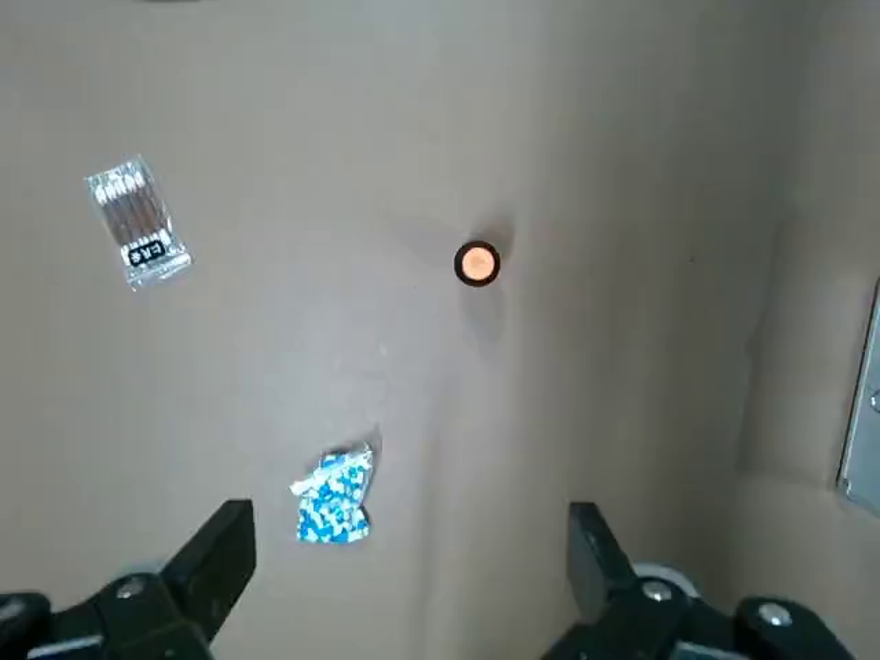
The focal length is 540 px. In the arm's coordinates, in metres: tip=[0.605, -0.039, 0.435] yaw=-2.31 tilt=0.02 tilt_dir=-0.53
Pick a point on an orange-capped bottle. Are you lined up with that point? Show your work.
Orange-capped bottle: at (477, 263)
Spot straight below the gripper: (443, 341)
Offset right in the picture: about 0.034 m
Offset up in the picture: about 0.083 m
Picture right, in the arm's axes = (cos(yaw), sin(yaw)) = (cos(-2.31), sin(-2.31)) = (-0.674, -0.739)
Picture up, in the arm's axes = (-sin(yaw), cos(yaw)) = (0.739, -0.674)
Move = offset right * picture right + offset up * picture up = 0.034 * (-0.674, -0.739) + 0.083 * (0.739, -0.674) = (0.038, -0.081) m
New position = tip + move = (0.605, -0.039) + (0.038, -0.081) = (0.643, -0.120) m
Length of the move = sqrt(0.038^2 + (-0.081)^2) = 0.089 m
Lined up (within 0.02 m)? 0.089 >= 0.02, so no
